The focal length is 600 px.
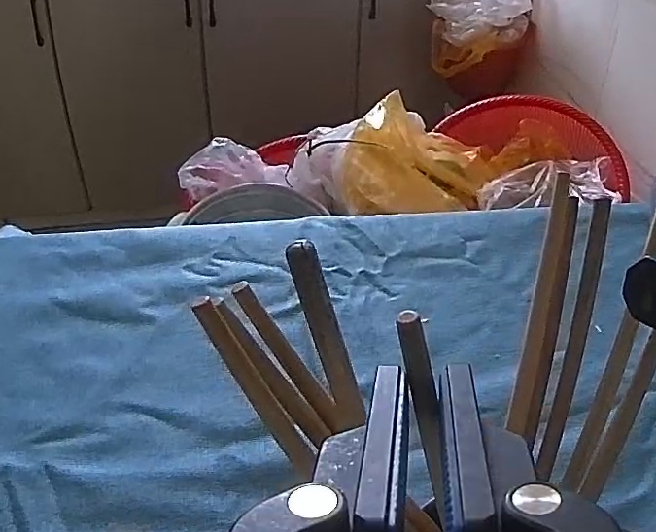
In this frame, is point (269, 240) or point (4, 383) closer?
point (4, 383)

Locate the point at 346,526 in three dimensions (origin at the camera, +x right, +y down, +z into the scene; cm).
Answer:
(0.2, 3.7, 7.9)

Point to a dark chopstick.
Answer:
(418, 369)

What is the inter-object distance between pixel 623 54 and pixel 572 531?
947 millimetres

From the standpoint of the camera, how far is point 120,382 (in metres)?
0.38

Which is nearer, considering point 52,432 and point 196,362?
point 52,432

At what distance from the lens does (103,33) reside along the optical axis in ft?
4.08

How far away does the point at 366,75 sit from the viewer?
1.39 m

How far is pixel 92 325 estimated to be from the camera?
0.41 m

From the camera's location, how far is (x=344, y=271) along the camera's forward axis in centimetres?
45.6

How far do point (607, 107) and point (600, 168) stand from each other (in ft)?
0.58

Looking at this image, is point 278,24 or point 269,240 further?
point 278,24

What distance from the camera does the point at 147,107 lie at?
139.1 centimetres

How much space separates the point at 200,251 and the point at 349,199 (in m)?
0.38

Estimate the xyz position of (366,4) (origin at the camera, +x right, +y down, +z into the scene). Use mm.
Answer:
(75, -593, 1267)

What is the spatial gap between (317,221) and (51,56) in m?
1.11

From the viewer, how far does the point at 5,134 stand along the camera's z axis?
1.38 m

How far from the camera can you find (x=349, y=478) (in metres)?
0.09
